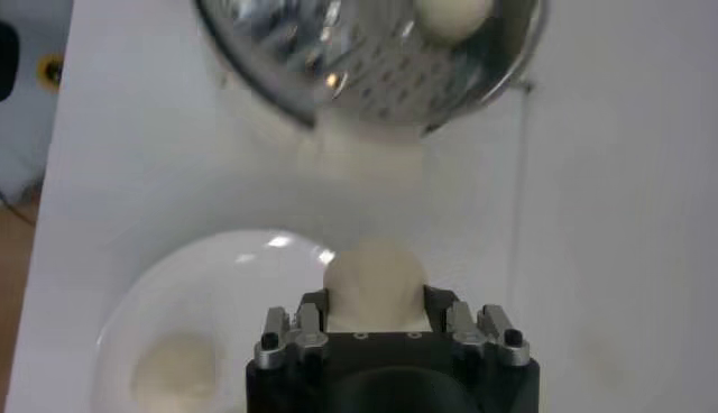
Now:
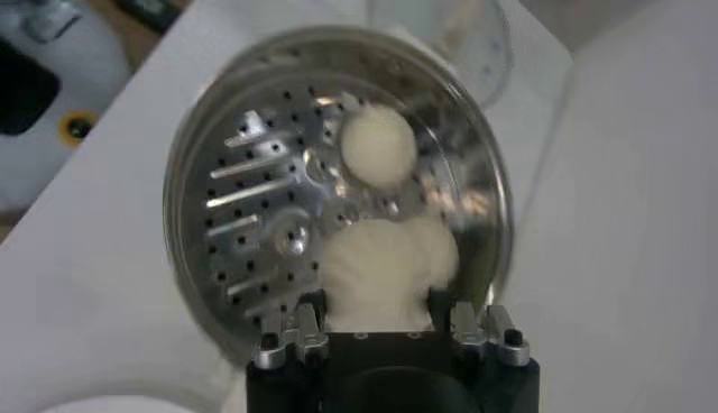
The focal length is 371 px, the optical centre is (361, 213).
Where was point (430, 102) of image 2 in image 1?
out of view
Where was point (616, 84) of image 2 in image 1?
out of view
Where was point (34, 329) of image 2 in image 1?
[120, 206]
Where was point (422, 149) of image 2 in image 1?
out of view
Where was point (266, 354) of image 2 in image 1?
on the gripper
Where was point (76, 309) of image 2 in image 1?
[147, 180]
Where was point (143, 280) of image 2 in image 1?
[193, 139]
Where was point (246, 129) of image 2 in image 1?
out of view
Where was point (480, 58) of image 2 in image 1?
out of view
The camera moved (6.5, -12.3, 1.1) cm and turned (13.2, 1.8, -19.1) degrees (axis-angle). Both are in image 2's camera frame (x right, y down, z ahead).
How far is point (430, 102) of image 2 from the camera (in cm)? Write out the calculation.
In image 1: out of view, so can't triangulate
Estimated depth ≈ 36.8 cm
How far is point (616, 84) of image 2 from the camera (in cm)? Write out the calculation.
In image 1: out of view, so can't triangulate
Estimated depth ≈ 63.6 cm
